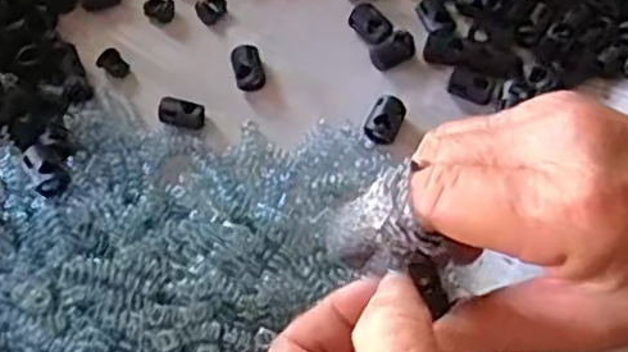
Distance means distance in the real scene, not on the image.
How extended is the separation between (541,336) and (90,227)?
0.530 ft

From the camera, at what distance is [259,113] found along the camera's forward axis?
0.334 meters

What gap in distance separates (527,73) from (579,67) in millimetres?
22

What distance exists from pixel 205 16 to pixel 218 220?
11.1cm

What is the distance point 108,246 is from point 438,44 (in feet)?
0.566

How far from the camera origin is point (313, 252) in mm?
297

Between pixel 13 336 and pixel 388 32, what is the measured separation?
0.205m

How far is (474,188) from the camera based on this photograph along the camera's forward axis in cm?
21.6

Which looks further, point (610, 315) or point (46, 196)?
point (46, 196)

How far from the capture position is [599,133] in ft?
0.699

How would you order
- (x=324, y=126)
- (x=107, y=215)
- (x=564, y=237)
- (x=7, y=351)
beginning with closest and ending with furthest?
(x=564, y=237) < (x=7, y=351) < (x=107, y=215) < (x=324, y=126)

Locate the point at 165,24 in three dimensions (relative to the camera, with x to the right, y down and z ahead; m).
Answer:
(-0.072, -0.073, 0.353)

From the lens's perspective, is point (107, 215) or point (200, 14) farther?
point (200, 14)

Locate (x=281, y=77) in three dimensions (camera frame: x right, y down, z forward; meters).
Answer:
(-0.015, -0.046, 0.342)

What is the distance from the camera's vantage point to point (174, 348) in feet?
0.879

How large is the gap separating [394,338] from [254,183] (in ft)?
0.409

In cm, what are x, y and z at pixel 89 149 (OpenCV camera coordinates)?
(-9.5, -1.1, 30.7)

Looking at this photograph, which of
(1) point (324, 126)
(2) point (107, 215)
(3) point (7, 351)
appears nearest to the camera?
(3) point (7, 351)

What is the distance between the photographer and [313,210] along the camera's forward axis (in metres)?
0.305

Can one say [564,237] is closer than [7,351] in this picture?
Yes

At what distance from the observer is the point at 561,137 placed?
216 millimetres

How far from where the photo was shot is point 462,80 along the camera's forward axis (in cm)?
33.5

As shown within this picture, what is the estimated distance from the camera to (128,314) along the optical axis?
267 millimetres
